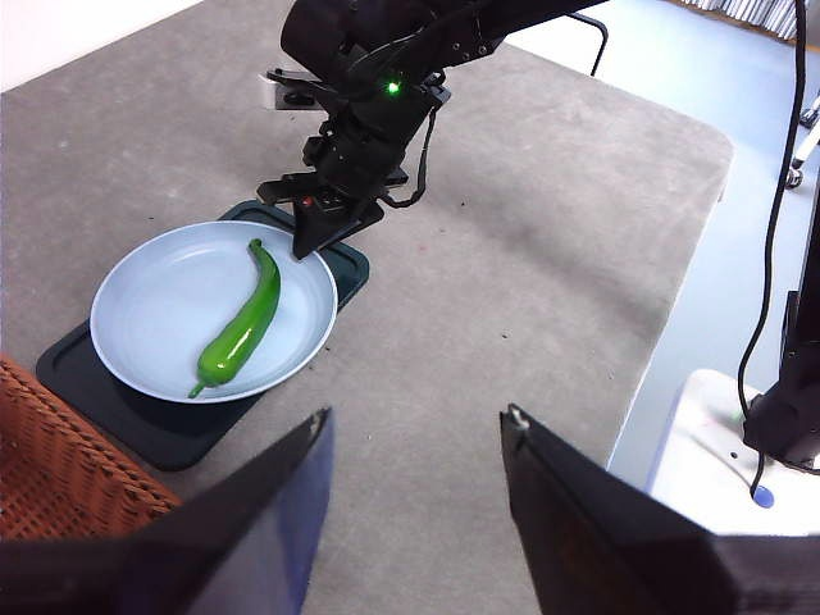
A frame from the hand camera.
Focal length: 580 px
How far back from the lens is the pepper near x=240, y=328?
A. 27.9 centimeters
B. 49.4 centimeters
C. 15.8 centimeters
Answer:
B.
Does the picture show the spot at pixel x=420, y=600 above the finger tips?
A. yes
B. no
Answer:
B.
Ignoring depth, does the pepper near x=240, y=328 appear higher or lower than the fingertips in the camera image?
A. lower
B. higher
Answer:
B.
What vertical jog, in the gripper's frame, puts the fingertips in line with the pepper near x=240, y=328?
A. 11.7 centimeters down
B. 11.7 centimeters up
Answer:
A.
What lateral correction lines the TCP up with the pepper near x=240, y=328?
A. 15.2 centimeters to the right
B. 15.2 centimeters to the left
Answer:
B.
